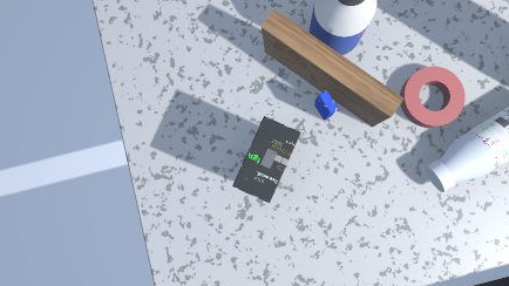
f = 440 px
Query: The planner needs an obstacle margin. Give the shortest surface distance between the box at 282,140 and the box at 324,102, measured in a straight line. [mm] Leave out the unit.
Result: 37
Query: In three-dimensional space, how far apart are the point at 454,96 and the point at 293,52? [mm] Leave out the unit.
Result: 173
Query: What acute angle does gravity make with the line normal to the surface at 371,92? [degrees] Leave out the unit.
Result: 0
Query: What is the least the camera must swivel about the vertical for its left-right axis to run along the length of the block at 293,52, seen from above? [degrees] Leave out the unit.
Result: 36
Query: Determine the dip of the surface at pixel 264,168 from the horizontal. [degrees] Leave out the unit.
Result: 0
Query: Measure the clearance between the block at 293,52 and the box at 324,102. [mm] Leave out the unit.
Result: 8
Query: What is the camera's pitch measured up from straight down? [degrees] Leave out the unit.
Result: 6
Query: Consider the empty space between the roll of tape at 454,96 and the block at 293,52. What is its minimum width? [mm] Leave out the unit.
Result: 20
